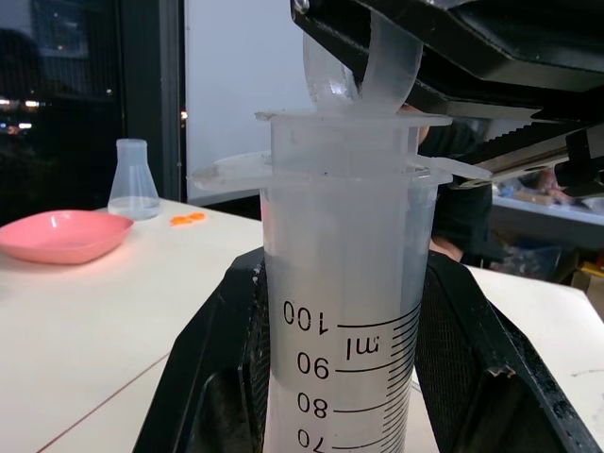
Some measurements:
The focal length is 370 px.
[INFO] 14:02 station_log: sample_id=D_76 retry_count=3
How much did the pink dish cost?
Can't tell from the photo
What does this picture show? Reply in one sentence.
A large translucent syringe with millilitre markings is held upside down between black gripper fingers above a white table, with a pink dish and a conical flask in the background.
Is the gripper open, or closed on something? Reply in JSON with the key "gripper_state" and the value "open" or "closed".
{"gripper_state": "closed"}
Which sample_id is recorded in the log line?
D_76
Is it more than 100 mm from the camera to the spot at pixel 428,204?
no
